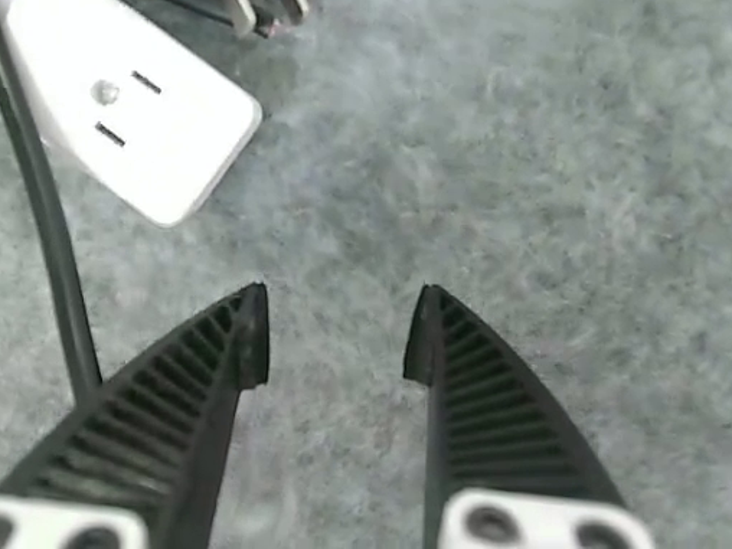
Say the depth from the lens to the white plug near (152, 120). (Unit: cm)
12.4
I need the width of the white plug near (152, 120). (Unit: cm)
3.0
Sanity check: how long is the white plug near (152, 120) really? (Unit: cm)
5.0
